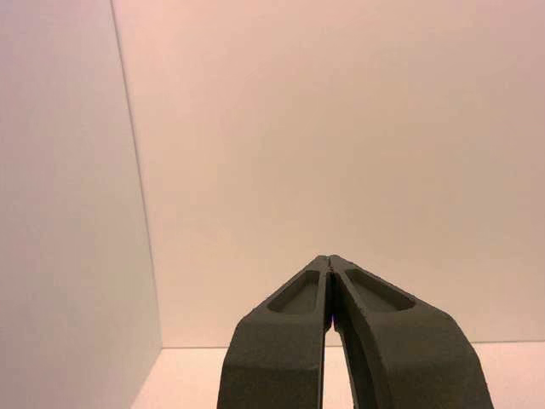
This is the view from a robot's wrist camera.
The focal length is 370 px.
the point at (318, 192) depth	59.0 centimetres
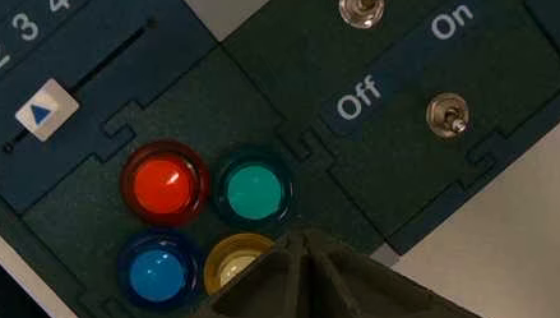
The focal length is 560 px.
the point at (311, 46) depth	20.9 centimetres
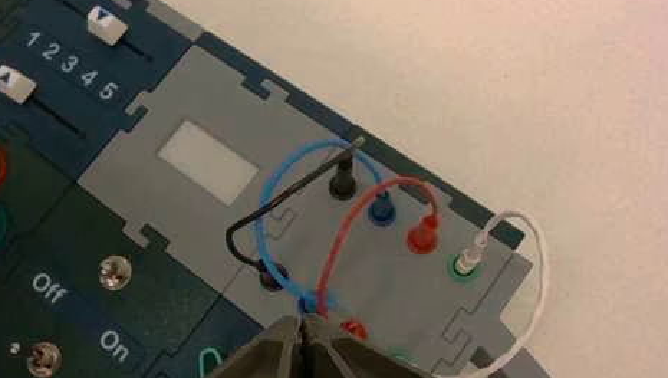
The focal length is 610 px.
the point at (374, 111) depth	41.7 centimetres
